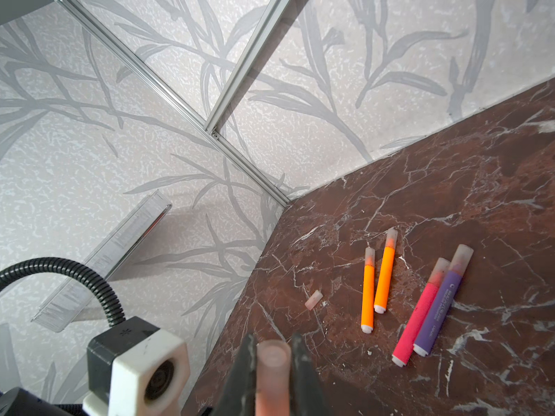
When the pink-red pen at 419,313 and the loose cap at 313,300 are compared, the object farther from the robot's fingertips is the loose cap.
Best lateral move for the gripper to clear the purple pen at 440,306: left.
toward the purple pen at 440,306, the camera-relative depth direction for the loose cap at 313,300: closer
